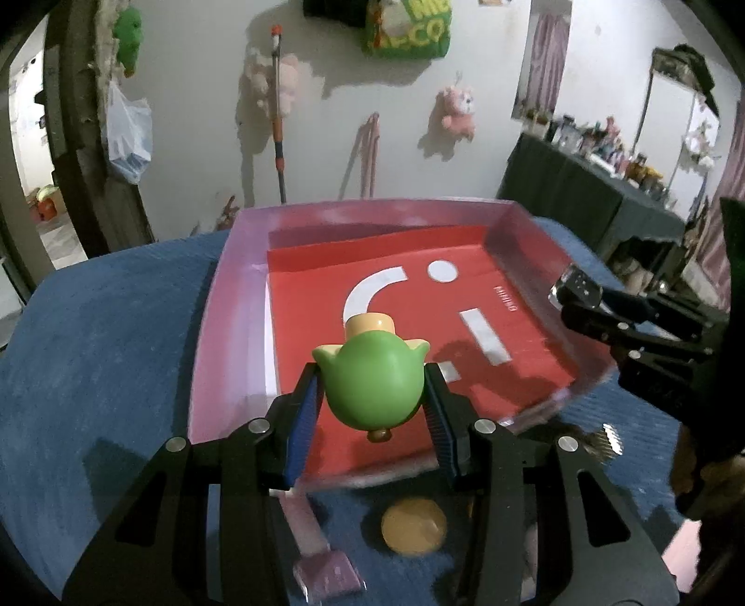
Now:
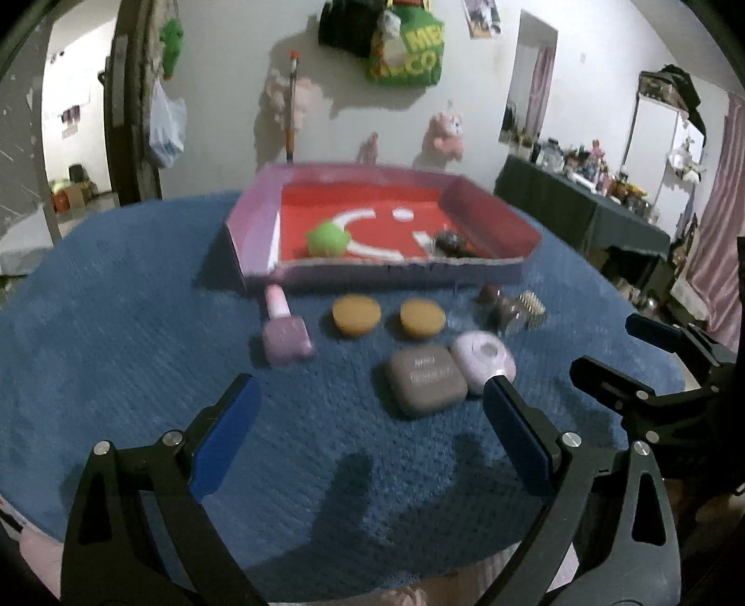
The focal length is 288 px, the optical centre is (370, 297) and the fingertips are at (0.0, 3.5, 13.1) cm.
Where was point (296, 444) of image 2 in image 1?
out of view
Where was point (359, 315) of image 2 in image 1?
[417, 533]
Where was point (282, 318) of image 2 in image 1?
[319, 555]
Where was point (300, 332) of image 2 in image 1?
[347, 578]
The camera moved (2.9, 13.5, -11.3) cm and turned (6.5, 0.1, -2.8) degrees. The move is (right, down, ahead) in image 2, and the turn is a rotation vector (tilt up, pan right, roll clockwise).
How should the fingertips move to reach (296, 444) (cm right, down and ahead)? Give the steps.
In image 1: out of view, so can't triangulate
Estimated depth: about 14.8 cm
Right of the camera: about -4.3 cm
Down from the camera: about 8.5 cm
From the fingertips = (right, down, depth) - fingertips = (-4.3, 8.5, 14.8) - (0.0, 3.5, 13.1) = (-4.3, 5.0, 1.7) cm
If I closed now, would that point be between the fingertips? no
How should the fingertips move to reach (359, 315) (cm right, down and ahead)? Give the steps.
In image 1: (417, 533)
Lens distortion: too large to triangulate
Estimated depth: about 22.0 cm
Right of the camera = (x - centre x) * depth / focal length = (359 - 370) * 22.0 / 288 = -0.8 cm
Down from the camera = (y - centre y) * depth / focal length = (315 - 297) * 22.0 / 288 = 1.4 cm
From the fingertips = (right, down, depth) - fingertips = (-0.8, 1.4, 22.0) - (0.0, 3.5, 13.1) = (-0.8, -2.1, 8.9) cm
If I closed now, would that point be between the fingertips? no
